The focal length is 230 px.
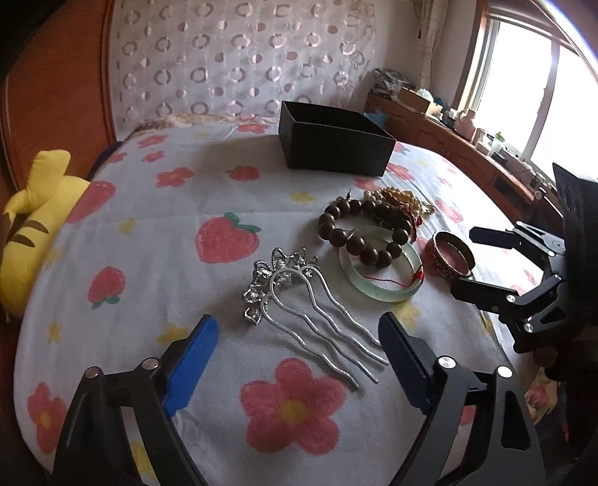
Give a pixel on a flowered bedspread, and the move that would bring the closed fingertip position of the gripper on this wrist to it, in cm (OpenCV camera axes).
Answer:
(157, 239), offset (-11.0, -4.6, 2.4)

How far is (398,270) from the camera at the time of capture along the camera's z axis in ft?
0.563

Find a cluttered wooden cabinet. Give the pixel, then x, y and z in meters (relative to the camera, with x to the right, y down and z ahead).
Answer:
[448, 126], at (1.192, -1.012, 1.333)

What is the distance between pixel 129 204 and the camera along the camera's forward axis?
0.176 metres

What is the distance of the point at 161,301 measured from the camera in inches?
4.85

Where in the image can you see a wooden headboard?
[56,82]

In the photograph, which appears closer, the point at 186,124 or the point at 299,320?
the point at 299,320

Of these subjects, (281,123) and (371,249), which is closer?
(371,249)

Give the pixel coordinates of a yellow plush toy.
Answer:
(33, 224)

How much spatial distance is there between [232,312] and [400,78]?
98.45 inches

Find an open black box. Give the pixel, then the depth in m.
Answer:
(332, 138), 0.225 m

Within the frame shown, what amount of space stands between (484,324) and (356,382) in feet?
0.445

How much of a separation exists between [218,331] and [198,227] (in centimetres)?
9.2

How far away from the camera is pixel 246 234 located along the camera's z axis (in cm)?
17.2

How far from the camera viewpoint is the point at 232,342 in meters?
0.116

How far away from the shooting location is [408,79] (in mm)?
1593

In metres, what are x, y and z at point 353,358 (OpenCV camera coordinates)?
(0.031, 0.059, 0.119)

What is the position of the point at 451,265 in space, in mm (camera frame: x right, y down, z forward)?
(148, 11, 187)

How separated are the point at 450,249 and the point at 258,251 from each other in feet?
0.632

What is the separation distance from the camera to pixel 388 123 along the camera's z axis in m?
1.681

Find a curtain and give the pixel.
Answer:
(239, 56)

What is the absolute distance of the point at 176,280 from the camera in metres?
0.135

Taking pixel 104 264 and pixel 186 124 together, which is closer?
pixel 104 264
